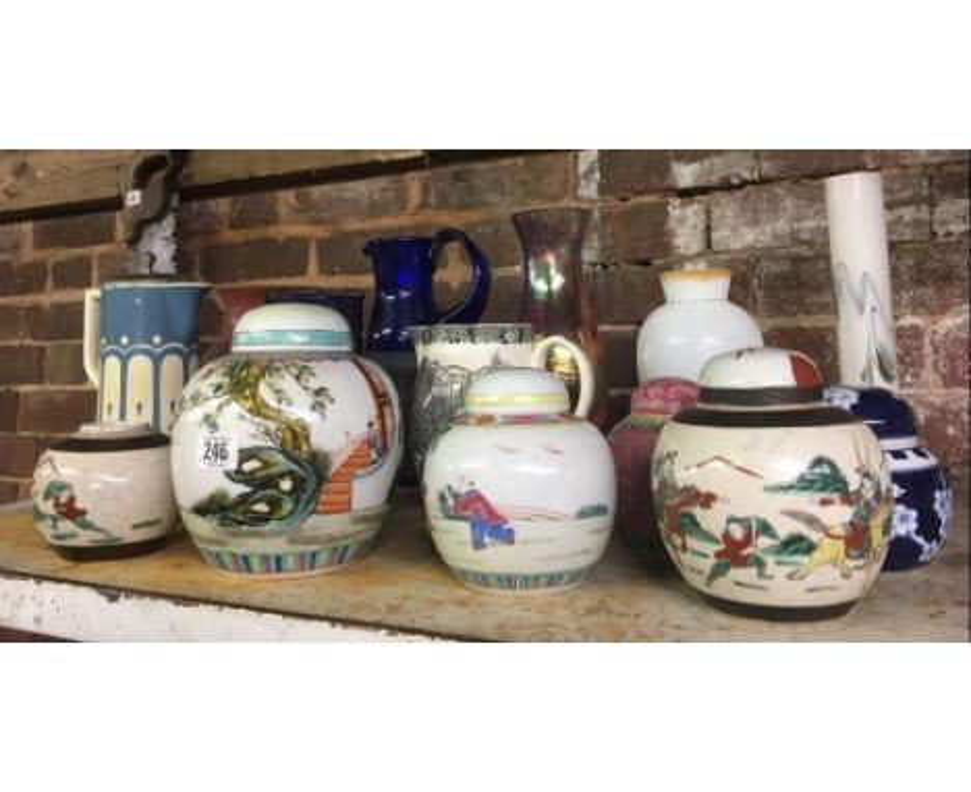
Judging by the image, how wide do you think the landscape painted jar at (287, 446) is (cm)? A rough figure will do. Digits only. 21
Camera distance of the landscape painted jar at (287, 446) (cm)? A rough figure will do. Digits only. 110
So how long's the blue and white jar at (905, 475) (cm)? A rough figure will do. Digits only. 17
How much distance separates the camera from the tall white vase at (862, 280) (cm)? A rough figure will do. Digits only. 128
